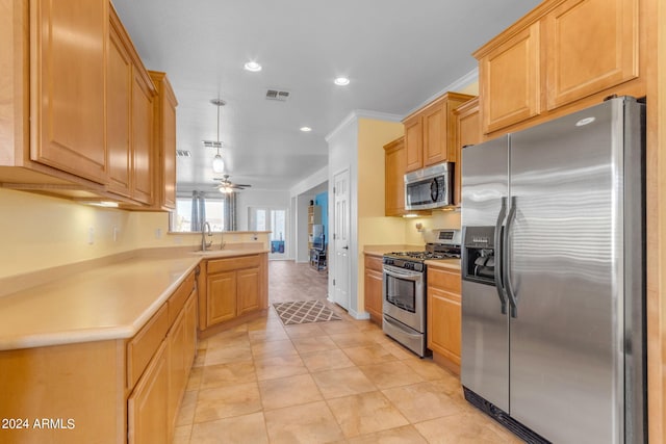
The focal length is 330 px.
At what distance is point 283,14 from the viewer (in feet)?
7.73

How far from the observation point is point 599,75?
155 centimetres

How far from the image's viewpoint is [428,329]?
2938 mm

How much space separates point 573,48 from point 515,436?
7.06 ft

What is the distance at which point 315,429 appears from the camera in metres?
1.95

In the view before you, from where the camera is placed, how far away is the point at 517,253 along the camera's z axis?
1.80 metres

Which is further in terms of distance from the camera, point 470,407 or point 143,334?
point 470,407

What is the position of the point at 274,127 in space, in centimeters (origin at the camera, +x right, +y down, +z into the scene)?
(-90, -145, 501)

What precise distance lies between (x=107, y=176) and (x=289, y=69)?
2.12 meters

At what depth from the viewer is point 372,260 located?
13.3 ft

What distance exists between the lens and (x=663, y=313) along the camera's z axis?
133 centimetres

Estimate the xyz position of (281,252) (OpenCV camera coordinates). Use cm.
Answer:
(-190, 111, 1204)

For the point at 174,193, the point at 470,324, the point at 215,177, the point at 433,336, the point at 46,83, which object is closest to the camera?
the point at 46,83

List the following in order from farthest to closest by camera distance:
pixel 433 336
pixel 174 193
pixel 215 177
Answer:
pixel 215 177 → pixel 174 193 → pixel 433 336

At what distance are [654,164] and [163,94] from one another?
3273 millimetres

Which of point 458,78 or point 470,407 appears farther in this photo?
point 458,78

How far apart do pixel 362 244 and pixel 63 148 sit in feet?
11.3

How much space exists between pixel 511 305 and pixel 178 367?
200 centimetres

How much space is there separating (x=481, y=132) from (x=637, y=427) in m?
1.78

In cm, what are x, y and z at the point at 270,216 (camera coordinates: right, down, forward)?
(-229, -19, 1188)

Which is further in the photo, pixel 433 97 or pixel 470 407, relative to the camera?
pixel 433 97

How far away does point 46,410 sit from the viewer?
0.99m

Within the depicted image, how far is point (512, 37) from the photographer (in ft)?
6.63
